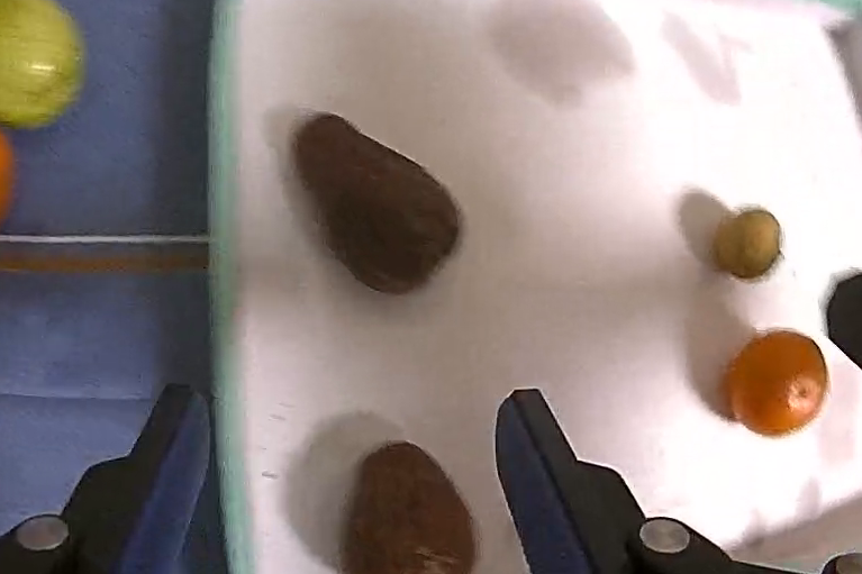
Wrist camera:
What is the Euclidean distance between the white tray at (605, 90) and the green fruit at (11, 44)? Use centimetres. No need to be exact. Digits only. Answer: 19
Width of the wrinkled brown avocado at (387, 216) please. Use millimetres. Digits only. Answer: 30
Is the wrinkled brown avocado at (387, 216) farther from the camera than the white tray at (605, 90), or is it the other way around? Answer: white tray
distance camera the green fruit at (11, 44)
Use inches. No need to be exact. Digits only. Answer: 7
